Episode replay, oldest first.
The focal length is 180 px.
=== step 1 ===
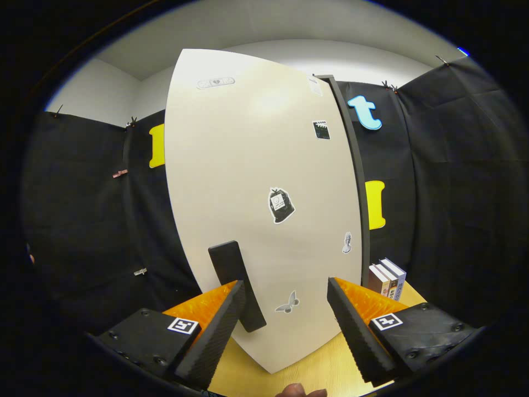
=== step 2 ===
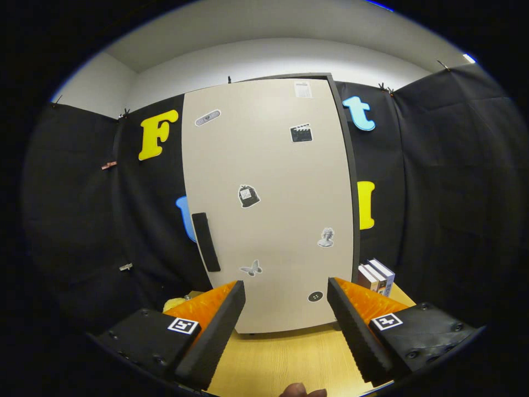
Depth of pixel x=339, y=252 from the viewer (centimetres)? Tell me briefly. Close to 38 cm.
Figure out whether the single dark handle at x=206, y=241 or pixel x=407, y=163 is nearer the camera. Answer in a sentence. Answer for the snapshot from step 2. The single dark handle at x=206, y=241 is closer to the camera.
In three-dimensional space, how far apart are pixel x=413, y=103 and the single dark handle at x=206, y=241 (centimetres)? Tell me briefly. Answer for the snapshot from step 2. Roughly 139 cm.
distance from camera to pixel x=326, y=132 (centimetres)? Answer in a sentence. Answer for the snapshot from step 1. It's about 33 cm away.
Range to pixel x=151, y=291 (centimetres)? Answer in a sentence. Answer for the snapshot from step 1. The depth is 84 cm.
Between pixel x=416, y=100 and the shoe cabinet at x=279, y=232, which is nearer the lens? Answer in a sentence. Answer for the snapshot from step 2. The nearer one is the shoe cabinet at x=279, y=232.
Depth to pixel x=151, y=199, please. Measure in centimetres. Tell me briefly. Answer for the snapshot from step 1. Around 88 cm.
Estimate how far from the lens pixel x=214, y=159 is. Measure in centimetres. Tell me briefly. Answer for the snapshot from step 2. Roughly 37 cm from the viewpoint.
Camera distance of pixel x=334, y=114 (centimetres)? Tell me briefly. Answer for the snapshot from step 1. 36 cm or so.
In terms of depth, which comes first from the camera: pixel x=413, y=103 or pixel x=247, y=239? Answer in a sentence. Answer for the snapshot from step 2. Pixel x=247, y=239 is in front.
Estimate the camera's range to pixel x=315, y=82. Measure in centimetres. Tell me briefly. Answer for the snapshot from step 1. Looks like 33 cm.
